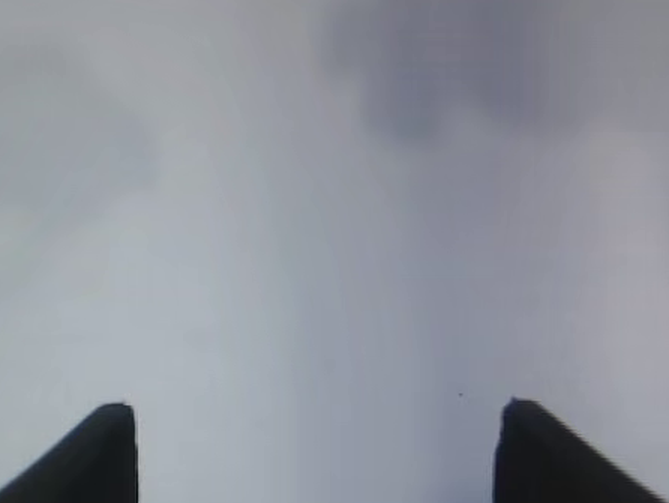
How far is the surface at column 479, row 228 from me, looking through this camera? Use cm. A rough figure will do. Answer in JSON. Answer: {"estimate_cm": 28}
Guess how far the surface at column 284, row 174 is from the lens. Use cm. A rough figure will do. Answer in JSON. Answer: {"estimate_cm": 27}
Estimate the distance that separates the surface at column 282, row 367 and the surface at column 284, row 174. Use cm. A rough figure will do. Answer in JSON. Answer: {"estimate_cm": 7}
